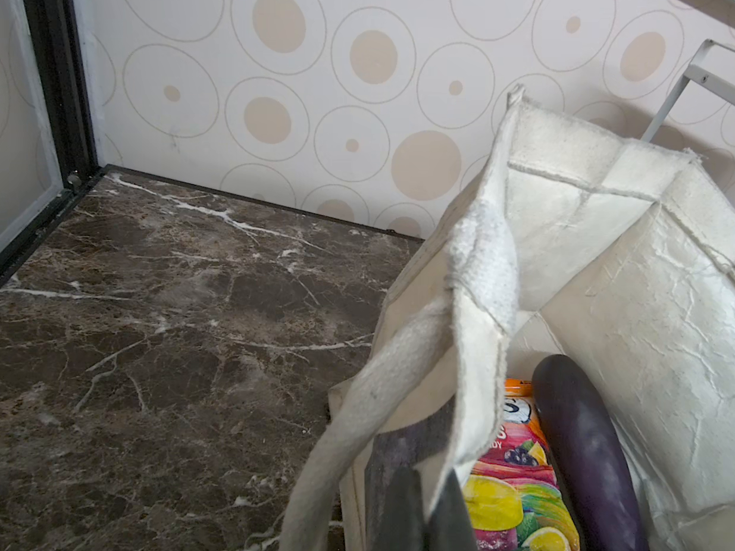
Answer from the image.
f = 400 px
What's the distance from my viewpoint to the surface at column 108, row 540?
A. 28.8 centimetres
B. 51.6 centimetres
A. 28.8 centimetres
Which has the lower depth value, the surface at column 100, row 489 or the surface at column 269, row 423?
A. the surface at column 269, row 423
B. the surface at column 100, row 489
B. the surface at column 100, row 489
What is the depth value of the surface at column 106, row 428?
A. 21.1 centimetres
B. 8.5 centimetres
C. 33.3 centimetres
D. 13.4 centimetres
C. 33.3 centimetres
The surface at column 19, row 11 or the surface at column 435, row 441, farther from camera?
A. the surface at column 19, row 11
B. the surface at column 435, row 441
A. the surface at column 19, row 11
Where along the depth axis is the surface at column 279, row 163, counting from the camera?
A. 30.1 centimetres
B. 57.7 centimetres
B. 57.7 centimetres
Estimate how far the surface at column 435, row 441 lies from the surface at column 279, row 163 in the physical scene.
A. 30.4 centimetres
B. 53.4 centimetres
B. 53.4 centimetres
